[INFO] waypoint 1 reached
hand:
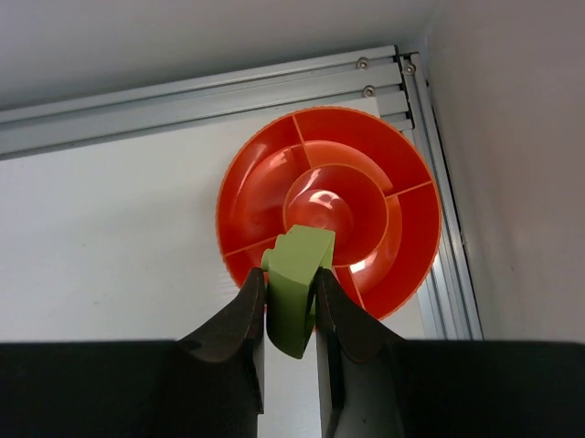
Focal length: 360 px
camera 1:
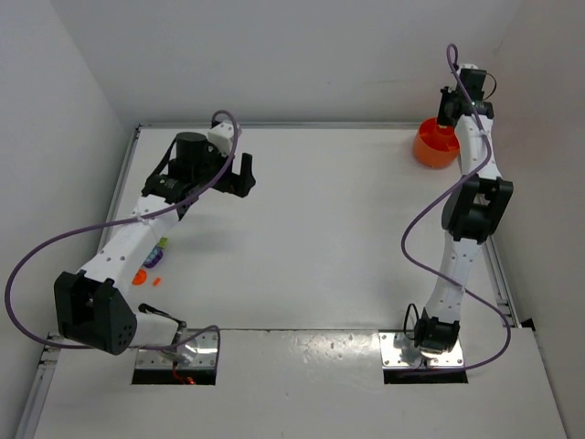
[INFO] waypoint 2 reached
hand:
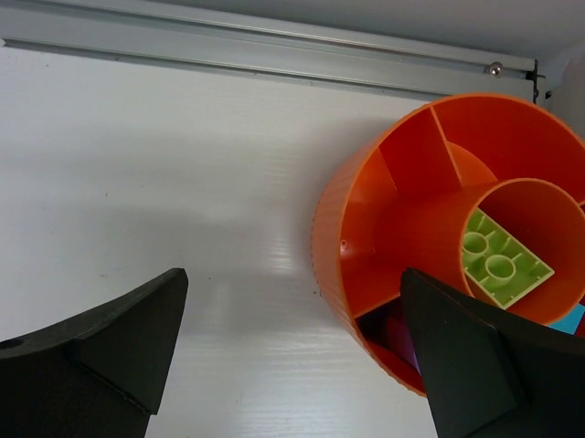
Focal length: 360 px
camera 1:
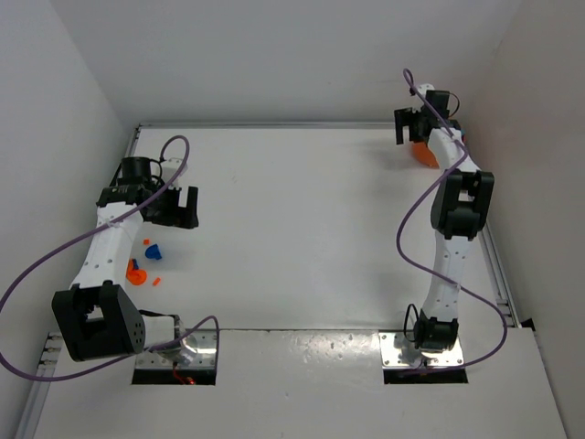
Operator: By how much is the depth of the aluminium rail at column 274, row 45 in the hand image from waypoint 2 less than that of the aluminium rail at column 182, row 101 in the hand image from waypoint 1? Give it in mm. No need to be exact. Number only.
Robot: 72
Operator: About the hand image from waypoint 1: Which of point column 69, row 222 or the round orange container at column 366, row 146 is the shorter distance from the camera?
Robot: round orange container at column 366, row 146
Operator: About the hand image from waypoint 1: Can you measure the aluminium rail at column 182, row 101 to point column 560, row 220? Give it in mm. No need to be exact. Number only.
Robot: 322
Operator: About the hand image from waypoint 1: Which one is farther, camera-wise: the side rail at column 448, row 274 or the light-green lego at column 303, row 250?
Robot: side rail
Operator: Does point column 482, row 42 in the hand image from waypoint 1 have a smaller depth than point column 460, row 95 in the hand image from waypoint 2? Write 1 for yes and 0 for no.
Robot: 0
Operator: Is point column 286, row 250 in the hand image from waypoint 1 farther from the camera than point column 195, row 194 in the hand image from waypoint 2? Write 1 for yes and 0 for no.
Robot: 0
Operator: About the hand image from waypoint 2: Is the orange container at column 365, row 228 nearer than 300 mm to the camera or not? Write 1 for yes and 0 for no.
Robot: 1
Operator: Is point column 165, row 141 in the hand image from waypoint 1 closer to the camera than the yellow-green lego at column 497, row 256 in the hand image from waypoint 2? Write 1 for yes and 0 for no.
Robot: 0
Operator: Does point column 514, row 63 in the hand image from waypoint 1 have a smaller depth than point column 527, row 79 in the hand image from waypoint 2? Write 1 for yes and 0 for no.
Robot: 1
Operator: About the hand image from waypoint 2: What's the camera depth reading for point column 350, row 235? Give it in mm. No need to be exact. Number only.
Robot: 233
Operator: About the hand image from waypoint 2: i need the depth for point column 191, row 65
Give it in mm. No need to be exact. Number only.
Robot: 259
